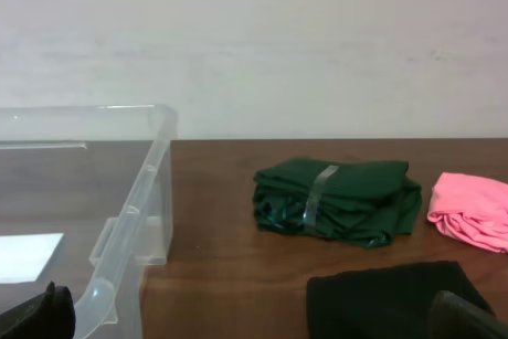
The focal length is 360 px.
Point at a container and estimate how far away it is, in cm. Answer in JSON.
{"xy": [17, 173], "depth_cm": 37.1}
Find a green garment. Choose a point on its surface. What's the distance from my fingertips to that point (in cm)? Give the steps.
Where the fingertips would meet: pixel (249, 319), depth: about 9.5 cm
Green garment: pixel (366, 212), depth: about 36.6 cm
Ahead = object depth - fingertip depth = 36.6 - 9.5 = 27.1 cm
Right of the fingertips: about 11.8 cm
Down from the fingertips: about -0.9 cm
Straight-line distance = sqrt(ahead^2 + right^2 + down^2) = sqrt(27.1^2 + 11.8^2 + (-0.9)^2) = 29.6 cm
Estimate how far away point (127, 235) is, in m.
0.18
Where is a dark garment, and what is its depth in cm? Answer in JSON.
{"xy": [368, 305], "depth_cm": 25.3}
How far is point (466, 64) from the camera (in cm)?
56.3
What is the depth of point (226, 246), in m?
0.38
